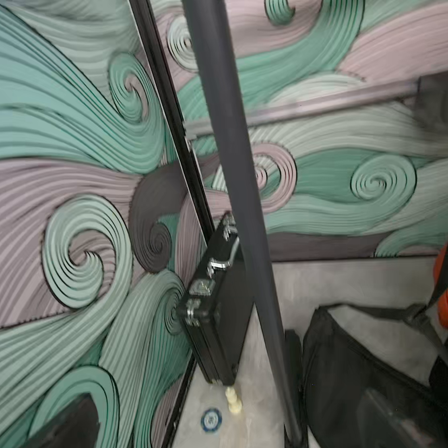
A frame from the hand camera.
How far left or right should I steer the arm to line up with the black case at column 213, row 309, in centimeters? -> left 1.9 cm
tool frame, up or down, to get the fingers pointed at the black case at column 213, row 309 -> down
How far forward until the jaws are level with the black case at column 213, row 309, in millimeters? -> around 274 mm
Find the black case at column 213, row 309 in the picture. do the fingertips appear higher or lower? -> lower
